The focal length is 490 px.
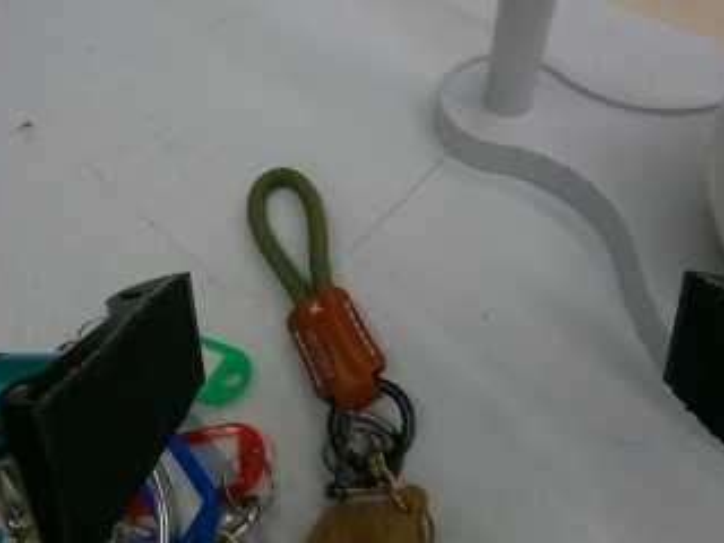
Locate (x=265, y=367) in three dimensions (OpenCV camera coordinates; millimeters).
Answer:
(-32, 32, 167)

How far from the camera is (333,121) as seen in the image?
22.3cm

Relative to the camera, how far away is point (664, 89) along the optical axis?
8.64 inches

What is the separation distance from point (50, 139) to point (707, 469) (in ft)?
0.94

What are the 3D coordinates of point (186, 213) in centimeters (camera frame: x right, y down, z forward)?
(-7.1, -2.3, 20.2)

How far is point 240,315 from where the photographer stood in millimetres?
177

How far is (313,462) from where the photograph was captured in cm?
15.1

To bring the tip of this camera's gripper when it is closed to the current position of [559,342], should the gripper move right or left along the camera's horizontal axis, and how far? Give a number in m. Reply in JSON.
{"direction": "right", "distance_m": 0.054}

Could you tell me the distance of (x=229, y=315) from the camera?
17.8cm

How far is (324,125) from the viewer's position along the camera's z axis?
22.2 centimetres

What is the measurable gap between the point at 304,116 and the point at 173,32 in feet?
0.33

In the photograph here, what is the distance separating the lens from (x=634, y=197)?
0.17m

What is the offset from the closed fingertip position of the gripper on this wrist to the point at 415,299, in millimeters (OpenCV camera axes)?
(6, 4, 64)

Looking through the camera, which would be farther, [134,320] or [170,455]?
[170,455]

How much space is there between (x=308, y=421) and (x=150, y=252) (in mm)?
93

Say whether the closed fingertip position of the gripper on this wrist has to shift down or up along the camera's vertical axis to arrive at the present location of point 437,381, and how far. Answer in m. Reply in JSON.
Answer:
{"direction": "down", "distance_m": 0.030}

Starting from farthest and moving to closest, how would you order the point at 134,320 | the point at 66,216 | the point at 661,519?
the point at 66,216 → the point at 661,519 → the point at 134,320

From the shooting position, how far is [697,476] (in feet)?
0.46

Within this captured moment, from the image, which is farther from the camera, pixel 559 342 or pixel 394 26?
pixel 394 26

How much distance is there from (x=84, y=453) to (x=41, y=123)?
227 mm

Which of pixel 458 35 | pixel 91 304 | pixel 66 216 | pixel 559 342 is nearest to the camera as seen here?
pixel 559 342

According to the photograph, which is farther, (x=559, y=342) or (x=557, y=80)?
(x=557, y=80)

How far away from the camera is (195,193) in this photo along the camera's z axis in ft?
0.68

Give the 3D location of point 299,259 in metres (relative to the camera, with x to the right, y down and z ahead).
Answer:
(-0.023, -0.005, 0.188)

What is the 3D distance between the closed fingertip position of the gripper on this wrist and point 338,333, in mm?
52

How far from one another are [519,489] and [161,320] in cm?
11.4

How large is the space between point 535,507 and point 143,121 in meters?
0.23
